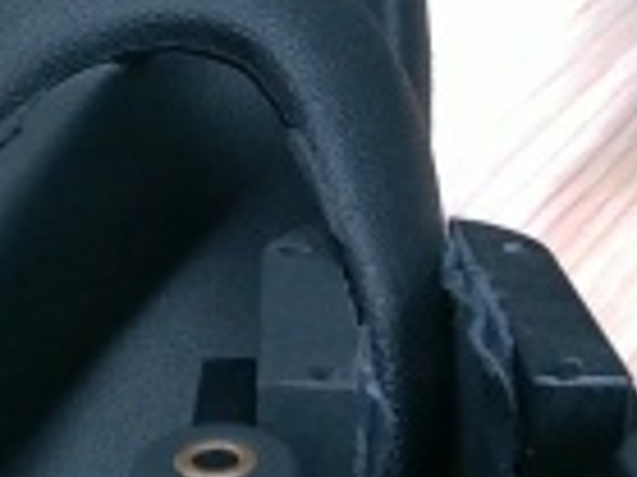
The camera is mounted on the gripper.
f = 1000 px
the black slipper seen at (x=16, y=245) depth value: 14.7 centimetres.
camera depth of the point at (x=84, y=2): 10.2 centimetres.
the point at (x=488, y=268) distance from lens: 9.8 centimetres.
